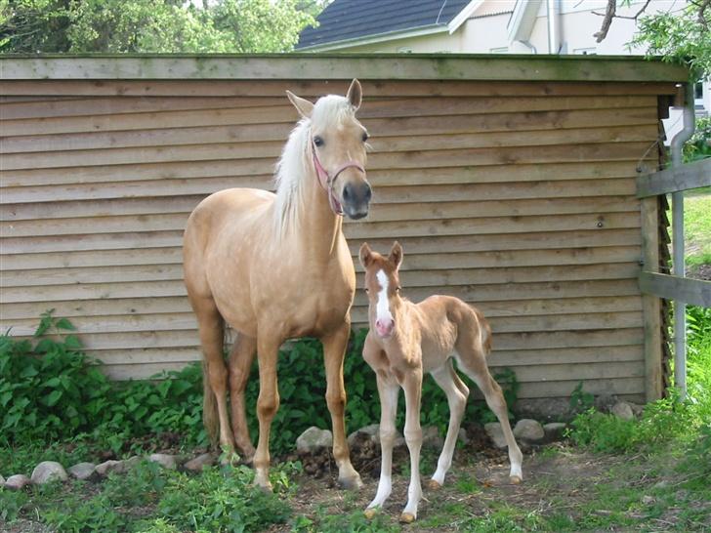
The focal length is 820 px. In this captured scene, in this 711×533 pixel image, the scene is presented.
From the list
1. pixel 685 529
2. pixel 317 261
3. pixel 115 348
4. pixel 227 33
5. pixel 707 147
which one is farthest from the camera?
pixel 227 33

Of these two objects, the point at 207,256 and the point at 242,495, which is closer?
the point at 242,495

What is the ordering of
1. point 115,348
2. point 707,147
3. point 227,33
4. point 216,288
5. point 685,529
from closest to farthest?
point 685,529
point 216,288
point 115,348
point 707,147
point 227,33

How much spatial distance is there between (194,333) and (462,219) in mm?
2362

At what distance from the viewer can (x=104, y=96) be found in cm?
642

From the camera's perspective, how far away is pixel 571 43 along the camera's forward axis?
1806cm

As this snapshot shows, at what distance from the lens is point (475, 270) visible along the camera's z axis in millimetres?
6500

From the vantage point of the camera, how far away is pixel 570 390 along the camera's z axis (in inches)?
259

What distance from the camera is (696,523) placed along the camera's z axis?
3967mm

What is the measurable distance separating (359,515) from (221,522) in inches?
29.5

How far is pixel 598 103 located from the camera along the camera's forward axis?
20.8 feet

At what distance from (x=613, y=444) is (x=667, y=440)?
340 mm

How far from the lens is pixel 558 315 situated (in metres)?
6.53

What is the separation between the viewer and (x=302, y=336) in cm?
500

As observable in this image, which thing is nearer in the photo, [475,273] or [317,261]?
[317,261]

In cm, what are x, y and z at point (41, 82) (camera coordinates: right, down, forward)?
(-247, -145, 642)

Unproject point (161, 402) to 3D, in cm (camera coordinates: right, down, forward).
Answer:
(-152, 107, 641)

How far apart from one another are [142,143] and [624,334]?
13.6 feet

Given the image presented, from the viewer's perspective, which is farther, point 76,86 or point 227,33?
point 227,33

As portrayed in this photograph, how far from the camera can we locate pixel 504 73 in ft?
19.9

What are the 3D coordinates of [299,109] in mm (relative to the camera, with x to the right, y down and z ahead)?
(-326, -910, 4746)

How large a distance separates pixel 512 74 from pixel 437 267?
158 cm

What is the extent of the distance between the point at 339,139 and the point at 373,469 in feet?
7.65
